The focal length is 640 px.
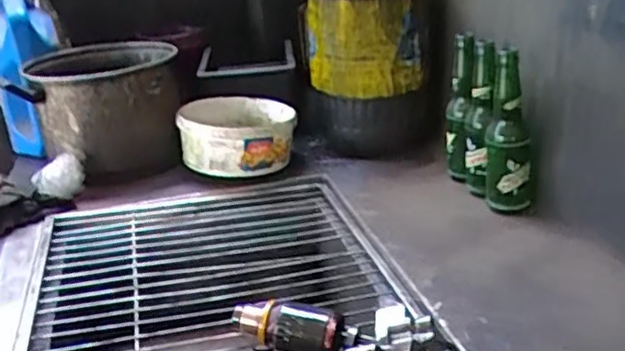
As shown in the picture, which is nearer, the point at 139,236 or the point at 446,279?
the point at 446,279

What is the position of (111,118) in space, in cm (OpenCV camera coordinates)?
(-32.2, -9.2, 103.5)

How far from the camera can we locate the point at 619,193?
31.39 inches

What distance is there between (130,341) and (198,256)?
0.194 meters

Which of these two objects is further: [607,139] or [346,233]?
[346,233]

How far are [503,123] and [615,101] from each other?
0.423 ft

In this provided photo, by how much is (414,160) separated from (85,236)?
20.86 inches

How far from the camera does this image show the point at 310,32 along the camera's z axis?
1056mm

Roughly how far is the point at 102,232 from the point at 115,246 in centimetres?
4.9

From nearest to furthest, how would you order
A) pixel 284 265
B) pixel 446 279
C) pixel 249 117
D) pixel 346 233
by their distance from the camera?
pixel 446 279 → pixel 284 265 → pixel 346 233 → pixel 249 117

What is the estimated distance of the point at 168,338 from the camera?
2.289 ft

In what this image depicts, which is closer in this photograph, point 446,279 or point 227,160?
point 446,279

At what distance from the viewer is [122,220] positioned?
975 millimetres

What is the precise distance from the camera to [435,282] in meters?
0.740

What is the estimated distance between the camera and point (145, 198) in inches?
41.00

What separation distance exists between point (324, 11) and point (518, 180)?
391 mm

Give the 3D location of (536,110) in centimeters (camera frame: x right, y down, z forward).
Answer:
(27.7, -8.0, 79.6)

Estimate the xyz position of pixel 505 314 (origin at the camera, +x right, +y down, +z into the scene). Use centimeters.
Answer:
(20.5, 14.7, 68.1)

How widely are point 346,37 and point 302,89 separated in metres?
0.184

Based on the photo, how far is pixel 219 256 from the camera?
0.881 m

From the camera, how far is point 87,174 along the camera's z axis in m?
1.076

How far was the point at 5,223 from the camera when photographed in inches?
37.28

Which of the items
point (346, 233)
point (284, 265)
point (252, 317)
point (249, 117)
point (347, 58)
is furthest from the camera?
point (249, 117)
